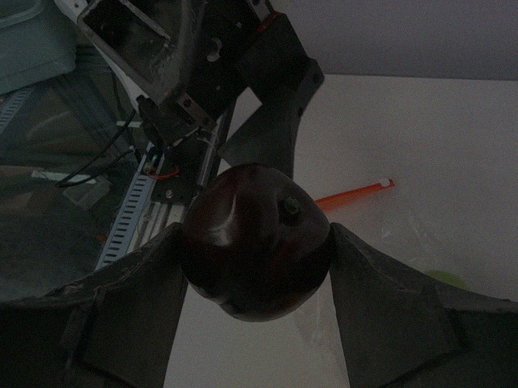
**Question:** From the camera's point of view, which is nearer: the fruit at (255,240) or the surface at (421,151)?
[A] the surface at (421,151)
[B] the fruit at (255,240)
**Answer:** B

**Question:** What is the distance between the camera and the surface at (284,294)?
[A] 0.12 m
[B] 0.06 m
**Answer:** A

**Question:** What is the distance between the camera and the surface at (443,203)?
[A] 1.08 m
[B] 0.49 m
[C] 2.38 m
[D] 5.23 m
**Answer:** B

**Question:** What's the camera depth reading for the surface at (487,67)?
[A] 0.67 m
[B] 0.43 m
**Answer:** A

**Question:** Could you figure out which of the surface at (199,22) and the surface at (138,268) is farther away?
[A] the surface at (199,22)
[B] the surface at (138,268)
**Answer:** A

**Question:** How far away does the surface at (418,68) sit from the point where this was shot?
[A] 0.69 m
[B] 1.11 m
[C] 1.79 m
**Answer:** A

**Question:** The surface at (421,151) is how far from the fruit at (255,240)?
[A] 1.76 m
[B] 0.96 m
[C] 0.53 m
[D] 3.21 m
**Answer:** C

